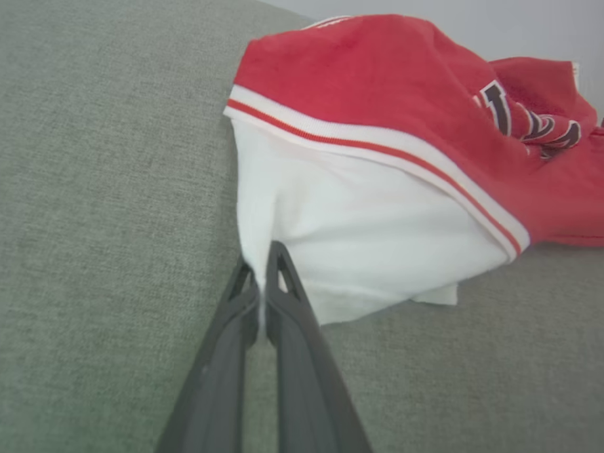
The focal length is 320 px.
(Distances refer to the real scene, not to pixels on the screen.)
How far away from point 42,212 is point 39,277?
27mm

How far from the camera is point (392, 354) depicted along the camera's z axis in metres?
0.13

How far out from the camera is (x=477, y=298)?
16.5 cm

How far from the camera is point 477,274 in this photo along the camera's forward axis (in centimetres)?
15.7

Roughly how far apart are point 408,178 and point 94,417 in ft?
0.52

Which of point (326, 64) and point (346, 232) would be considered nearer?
point (346, 232)

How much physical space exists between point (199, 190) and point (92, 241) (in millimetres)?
49

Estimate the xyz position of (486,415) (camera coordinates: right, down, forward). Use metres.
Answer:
(0.077, 0.079, 0.136)

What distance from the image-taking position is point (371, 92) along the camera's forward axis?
172mm

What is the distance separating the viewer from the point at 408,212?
5.75 inches

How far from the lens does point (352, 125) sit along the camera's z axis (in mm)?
167

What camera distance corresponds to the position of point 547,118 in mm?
230

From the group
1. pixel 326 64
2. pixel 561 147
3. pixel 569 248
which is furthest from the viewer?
pixel 561 147

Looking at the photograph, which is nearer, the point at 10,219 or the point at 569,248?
the point at 10,219

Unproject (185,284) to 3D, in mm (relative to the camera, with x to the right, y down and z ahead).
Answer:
(-44, 22, 116)

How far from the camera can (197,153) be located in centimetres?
14.9

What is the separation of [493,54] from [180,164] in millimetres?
662

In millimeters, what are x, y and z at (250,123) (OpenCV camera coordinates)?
(-26, -52, 163)

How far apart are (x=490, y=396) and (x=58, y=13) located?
31.6cm

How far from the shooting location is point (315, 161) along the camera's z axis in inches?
6.09

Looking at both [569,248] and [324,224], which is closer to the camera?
[324,224]

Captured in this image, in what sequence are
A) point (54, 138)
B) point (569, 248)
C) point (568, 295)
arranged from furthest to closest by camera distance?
1. point (569, 248)
2. point (568, 295)
3. point (54, 138)

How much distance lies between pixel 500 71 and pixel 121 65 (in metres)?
0.25
